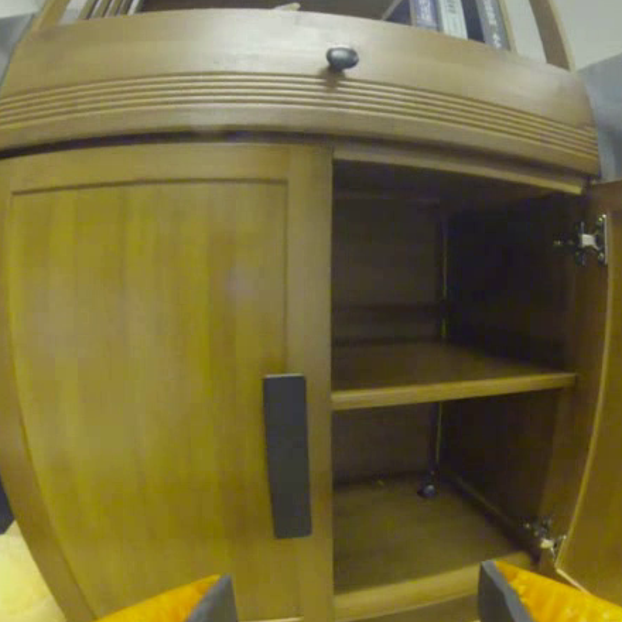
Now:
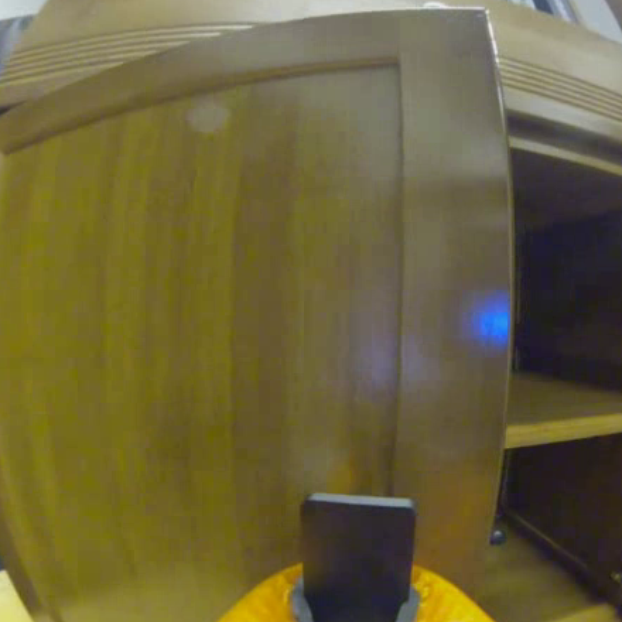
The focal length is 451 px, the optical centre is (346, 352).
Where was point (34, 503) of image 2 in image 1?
[84, 388]
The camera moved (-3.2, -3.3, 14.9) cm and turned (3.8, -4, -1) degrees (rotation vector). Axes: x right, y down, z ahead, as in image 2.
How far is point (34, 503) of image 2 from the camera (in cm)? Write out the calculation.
In image 1: (84, 388)
Lens distortion: too large to triangulate
Depth ≈ 16.4 cm
